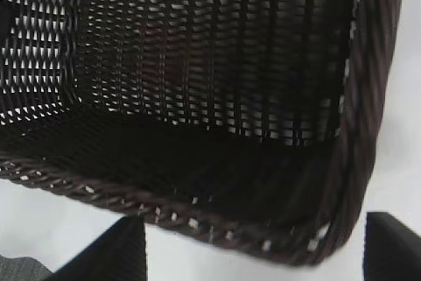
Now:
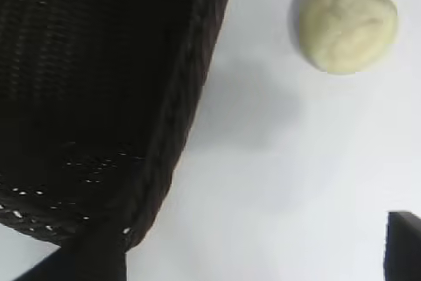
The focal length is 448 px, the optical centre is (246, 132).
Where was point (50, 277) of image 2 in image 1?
on the gripper
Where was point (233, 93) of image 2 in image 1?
[387, 148]
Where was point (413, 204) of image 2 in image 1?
out of view
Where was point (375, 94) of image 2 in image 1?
out of view
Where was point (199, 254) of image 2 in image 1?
out of view
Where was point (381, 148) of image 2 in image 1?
out of view
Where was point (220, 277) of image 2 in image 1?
out of view
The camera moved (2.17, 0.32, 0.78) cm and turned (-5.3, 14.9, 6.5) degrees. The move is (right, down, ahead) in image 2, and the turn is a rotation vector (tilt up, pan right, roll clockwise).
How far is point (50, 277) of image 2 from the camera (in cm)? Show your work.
In image 1: it moves with the camera, so can't triangulate
Depth by eye ~ 8.7 cm
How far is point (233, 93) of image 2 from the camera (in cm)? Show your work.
In image 1: (387, 148)
Lens distortion: small
With the camera's turn undone = (387, 148) rotated by (5.3, -14.9, -6.5) degrees = (265, 98)
Parallax in x = 265 - 233 = 32 px
Pixels from centre = 265 - 246 = 19 px
Depth = (focal length * move right - pixels from centre * move ahead) / parallax = (448 * 2.17 - 19 * 0.78) / 32 = (972.16 - 14.82) / 32 = 957.34 / 32 = 29.9 cm
